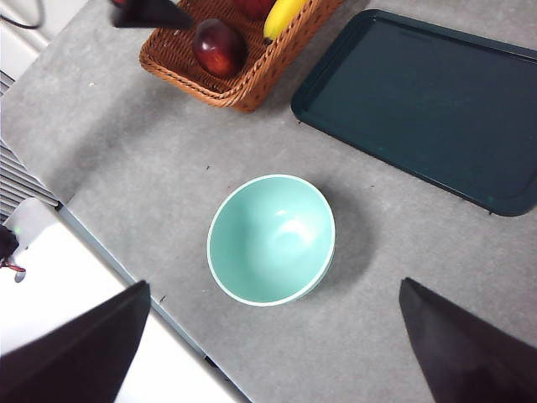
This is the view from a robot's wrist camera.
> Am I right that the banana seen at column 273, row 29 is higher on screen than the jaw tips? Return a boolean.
true
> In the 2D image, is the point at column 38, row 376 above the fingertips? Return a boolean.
false
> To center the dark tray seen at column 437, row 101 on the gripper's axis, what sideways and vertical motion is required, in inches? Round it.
6 inches right, 1 inch up
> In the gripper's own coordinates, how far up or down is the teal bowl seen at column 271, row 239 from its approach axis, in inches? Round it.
4 inches down
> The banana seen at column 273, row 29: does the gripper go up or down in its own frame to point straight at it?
up
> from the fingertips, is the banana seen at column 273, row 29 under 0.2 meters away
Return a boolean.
false
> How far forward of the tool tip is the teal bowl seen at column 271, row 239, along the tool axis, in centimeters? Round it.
24 centimeters
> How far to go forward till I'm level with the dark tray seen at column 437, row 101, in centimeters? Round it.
29 centimeters
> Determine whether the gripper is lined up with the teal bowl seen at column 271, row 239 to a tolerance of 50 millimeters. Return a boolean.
false
